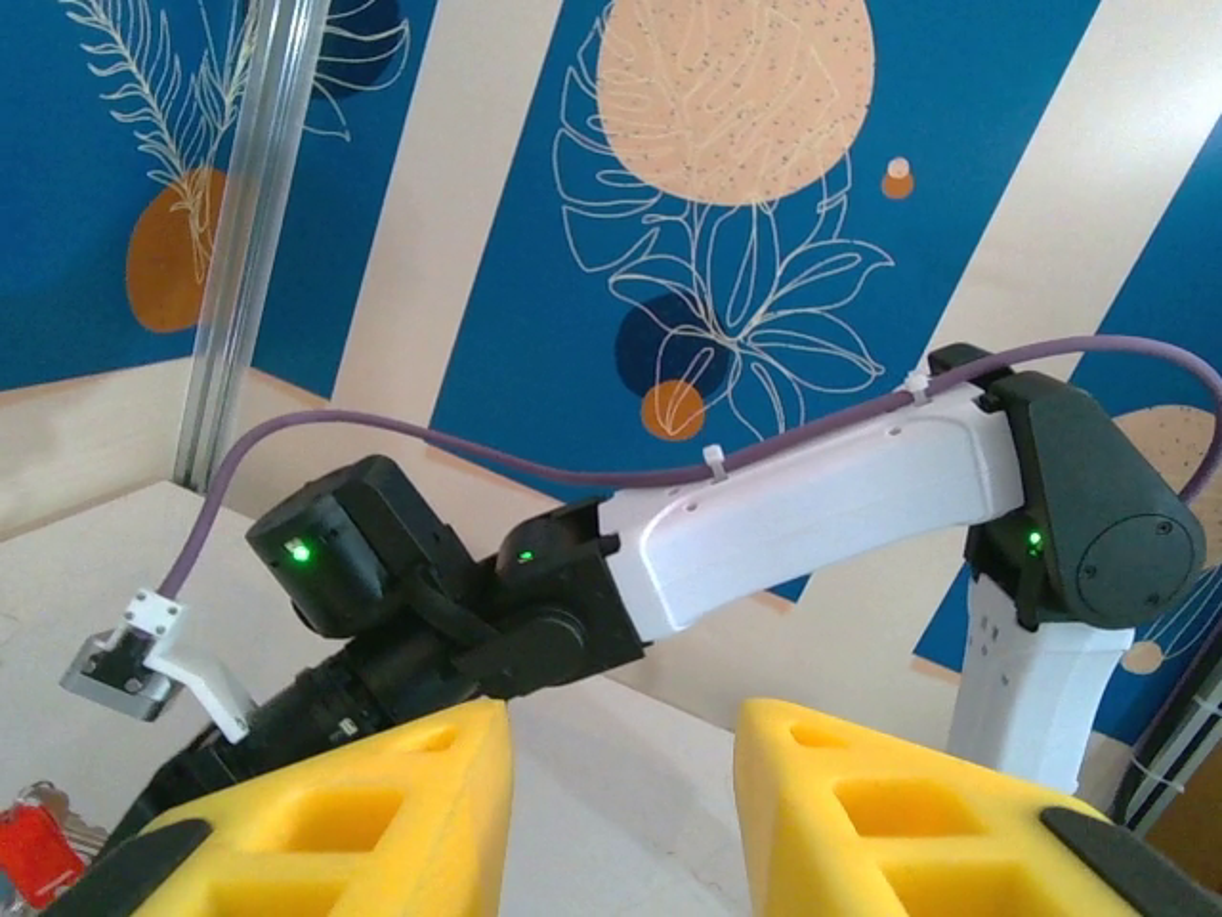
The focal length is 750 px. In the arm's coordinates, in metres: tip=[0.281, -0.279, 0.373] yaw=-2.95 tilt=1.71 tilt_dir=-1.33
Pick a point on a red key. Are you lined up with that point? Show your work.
Red key: pixel (41, 864)
Spot straight below the gripper: below the image
Error right in the image ≈ -0.166 m
Error up in the image ≈ 0.165 m
Image right, in the arm's axes = (cos(yaw), sin(yaw)) = (cos(-2.95), sin(-2.95)) = (-0.982, -0.190)
Image up, in the arm's axes = (-sin(yaw), cos(yaw)) = (0.190, -0.982)
Move = error right * image right + error up * image up = -0.166 * (-0.982, -0.190) + 0.165 * (0.190, -0.982) = (0.194, -0.130) m
Target = tip + move = (0.281, -0.279) + (0.194, -0.130) = (0.475, -0.409) m
Distance to move = sqrt(0.194^2 + (-0.130)^2) = 0.234 m
Lined up (within 0.02 m)? 0.234 >= 0.02, so no
